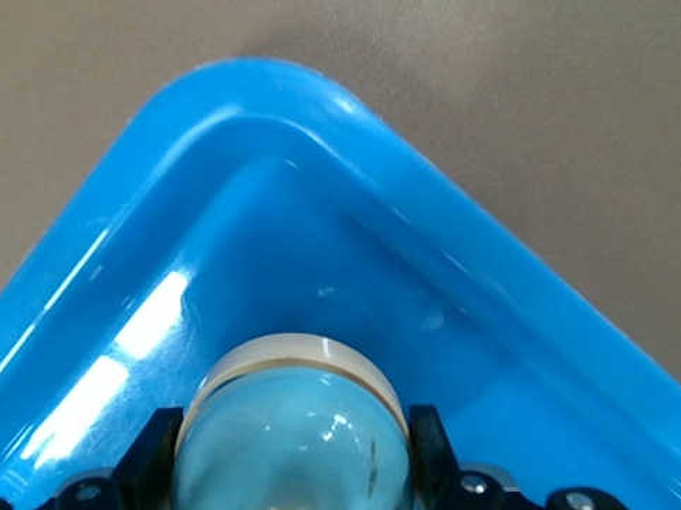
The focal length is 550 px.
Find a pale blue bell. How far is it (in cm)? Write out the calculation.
Location: (291, 432)
Edge pixels: (175, 449), (409, 449)
Span in the image = 409 - 175 = 234 px
Physical span: about 5.4 cm
Depth = focal length * physical span / span in the image = 550 * 5.4 / 234 = 12.7 cm
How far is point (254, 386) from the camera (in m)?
0.125
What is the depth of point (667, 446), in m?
0.140
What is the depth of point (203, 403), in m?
0.130
